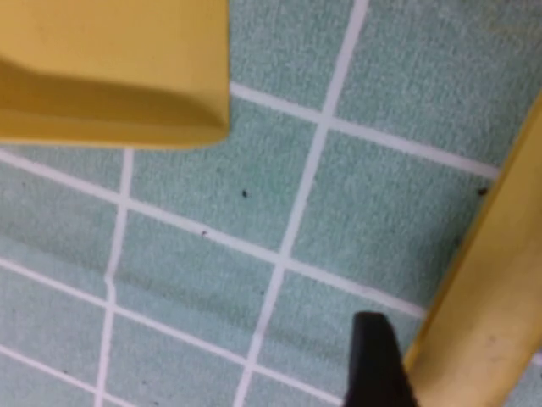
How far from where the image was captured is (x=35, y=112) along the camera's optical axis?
0.438ft

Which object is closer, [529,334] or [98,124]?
[529,334]

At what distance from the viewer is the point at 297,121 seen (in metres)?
0.12

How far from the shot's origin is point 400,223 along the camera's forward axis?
0.12 meters

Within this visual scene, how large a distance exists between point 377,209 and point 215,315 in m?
0.06

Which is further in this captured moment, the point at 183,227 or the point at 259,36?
the point at 183,227

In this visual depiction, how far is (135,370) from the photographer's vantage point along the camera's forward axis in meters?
0.17

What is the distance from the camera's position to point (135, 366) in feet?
0.56

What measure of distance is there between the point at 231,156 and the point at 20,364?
4.79 inches

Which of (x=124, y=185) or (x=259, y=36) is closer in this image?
(x=259, y=36)

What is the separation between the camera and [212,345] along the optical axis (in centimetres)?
15.7

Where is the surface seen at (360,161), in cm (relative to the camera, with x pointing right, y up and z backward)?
(2.1, 1.2, -12.1)

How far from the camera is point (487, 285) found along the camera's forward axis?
0.10 m

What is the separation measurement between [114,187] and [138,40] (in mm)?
42

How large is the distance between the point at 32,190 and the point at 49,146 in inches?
0.64

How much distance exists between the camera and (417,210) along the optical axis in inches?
4.78

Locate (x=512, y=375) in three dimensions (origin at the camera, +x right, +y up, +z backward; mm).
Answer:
(52, -34, -110)
